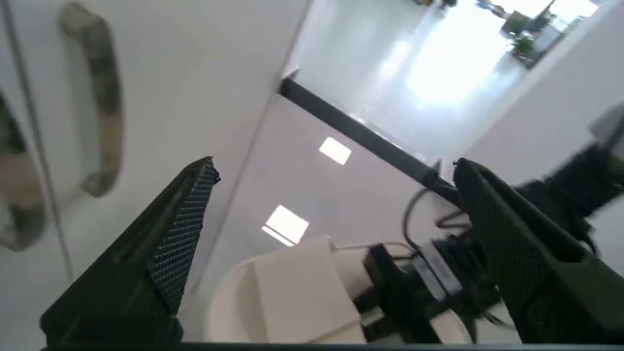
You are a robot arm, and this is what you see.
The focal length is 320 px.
**the depth at the surface at (306, 291)?**
27.1 cm

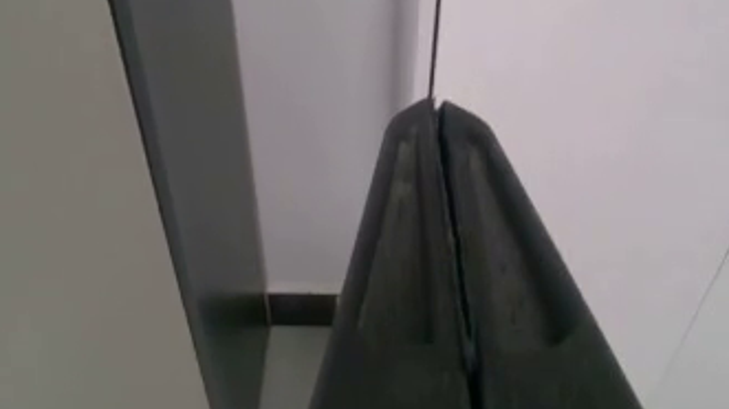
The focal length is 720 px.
**the depth at the doors at pixel (644, 128)?**
39.2 cm

